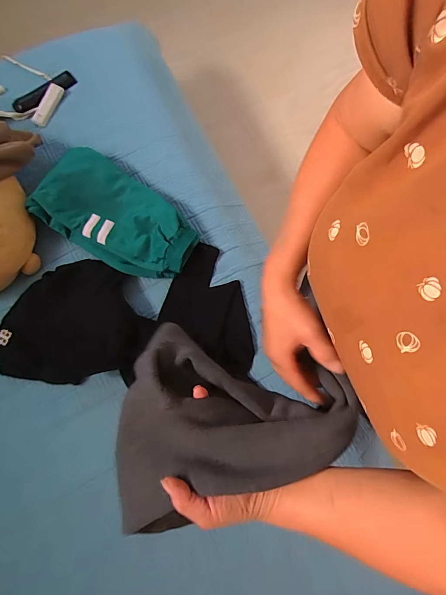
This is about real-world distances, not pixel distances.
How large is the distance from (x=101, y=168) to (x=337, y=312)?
0.784 metres

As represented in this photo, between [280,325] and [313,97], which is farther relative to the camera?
[313,97]

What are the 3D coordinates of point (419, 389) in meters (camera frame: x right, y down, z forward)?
(0.132, 0.061, 0.231)

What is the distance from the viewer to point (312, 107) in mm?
1621

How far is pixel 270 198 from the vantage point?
150.4cm

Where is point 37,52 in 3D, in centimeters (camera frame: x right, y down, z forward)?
(-57.4, -76.0, 103.7)

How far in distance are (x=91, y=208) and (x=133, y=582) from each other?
1.223 metres

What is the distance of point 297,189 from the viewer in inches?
15.25

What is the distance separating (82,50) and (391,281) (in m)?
1.235

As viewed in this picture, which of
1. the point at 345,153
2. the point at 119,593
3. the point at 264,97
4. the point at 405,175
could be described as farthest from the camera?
the point at 264,97

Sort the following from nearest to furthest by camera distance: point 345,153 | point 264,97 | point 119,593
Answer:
point 345,153
point 119,593
point 264,97

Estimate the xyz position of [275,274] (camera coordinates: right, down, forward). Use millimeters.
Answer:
(61, -27, 393)

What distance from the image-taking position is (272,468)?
0.362m

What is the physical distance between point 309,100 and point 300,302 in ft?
5.275

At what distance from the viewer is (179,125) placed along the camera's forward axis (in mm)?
1068

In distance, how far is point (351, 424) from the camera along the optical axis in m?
0.368

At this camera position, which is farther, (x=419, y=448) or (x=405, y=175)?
(x=419, y=448)

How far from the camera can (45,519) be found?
0.839 metres

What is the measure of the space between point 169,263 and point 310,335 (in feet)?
1.753

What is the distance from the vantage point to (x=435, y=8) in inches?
6.84

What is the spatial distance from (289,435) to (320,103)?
5.621ft

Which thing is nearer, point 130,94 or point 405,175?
point 405,175

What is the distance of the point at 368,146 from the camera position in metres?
0.341
